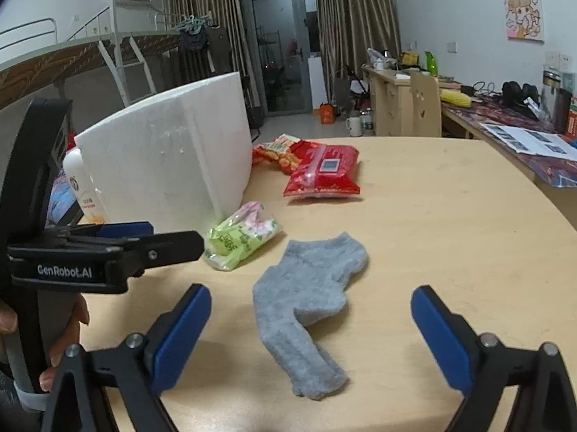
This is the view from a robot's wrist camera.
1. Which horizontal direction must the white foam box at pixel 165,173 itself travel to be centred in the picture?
right
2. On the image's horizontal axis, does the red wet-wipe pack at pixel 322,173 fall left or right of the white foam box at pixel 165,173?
right
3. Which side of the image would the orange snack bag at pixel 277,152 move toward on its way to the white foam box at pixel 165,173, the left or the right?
left
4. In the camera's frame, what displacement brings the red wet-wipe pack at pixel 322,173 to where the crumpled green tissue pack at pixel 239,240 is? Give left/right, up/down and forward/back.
80 mm left / 72 mm down / 68 mm back
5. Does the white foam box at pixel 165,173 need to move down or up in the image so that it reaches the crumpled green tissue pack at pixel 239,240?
down
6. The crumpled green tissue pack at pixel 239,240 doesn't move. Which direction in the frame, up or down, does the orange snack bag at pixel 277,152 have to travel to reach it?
down
